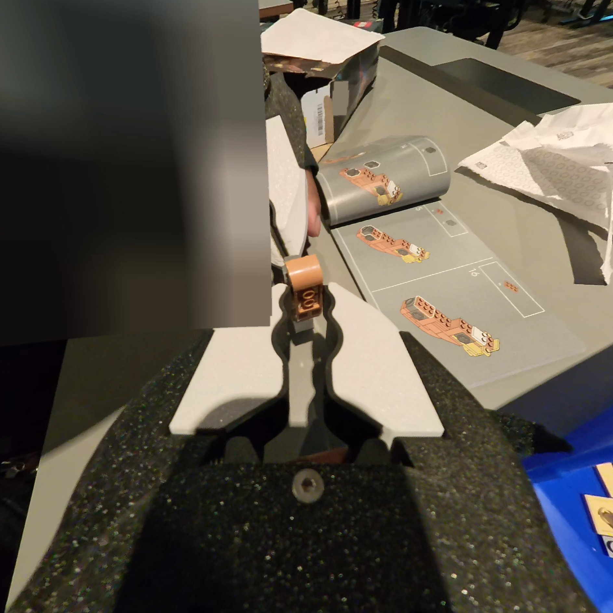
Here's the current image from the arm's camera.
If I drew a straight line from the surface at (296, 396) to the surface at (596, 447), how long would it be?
I'd say 0.143 m.
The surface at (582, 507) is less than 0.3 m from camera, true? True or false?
True
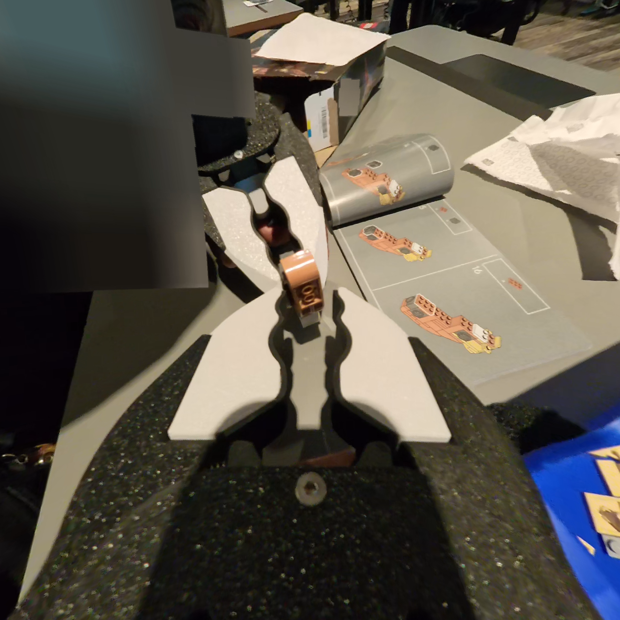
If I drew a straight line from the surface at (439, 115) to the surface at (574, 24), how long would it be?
I'd say 4.465 m.
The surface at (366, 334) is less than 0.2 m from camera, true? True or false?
True
